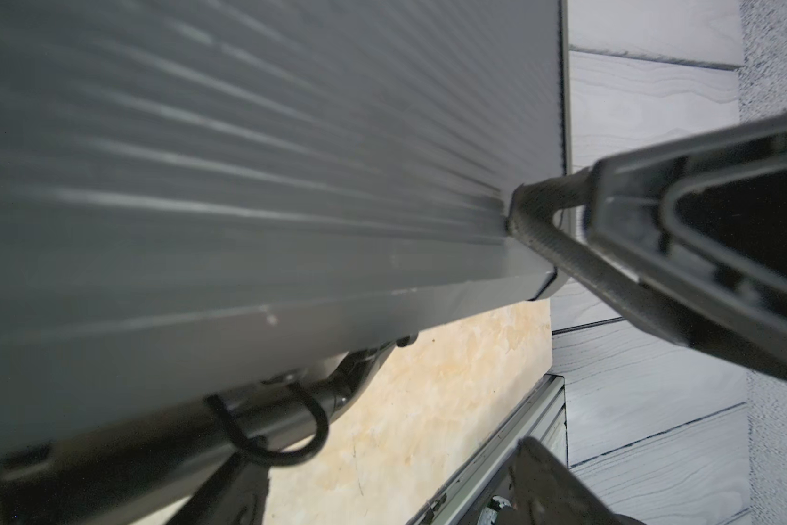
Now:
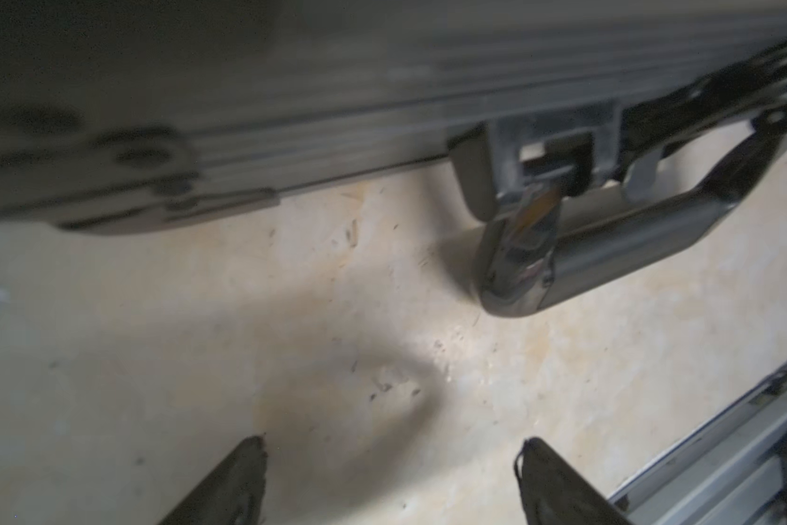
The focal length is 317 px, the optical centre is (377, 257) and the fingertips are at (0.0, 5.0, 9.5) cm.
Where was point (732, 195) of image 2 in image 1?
[345, 391]
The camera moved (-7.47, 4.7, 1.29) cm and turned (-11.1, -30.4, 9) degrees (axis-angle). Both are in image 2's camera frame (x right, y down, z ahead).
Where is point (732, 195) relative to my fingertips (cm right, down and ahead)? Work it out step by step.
Same point in image 1: (345, 391)
Lens distortion: small
Without the rotation = (345, 391) rotated by (11.1, 30.4, -9) degrees = (537, 322)
Shift in x = 537 − 732 = -195 px
Pixels from centre = 537 − 377 = 160 px
Depth = (focal length × move right − pixels from centre × move ahead) / shift = (317 × (-7.47) − 160 × 1.29) / (-195) = (-2367.99 − 206.4) / (-195) = -2574.39 / (-195) = 13.2 cm
Right of the camera = (x − centre x) × depth / focal length = (732 − 377) × 13.2 / 317 = 14.8 cm
Down from the camera = (y − centre y) × depth / focal length = (195 − 257) × 13.2 / 317 = -2.6 cm
From the fingertips = (right, down, depth) − fingertips = (14.8, -2.6, 13.2) − (0.0, 5.0, 9.5) = (14.8, -7.6, 3.7) cm
If I closed now, would that point be between the fingertips? no
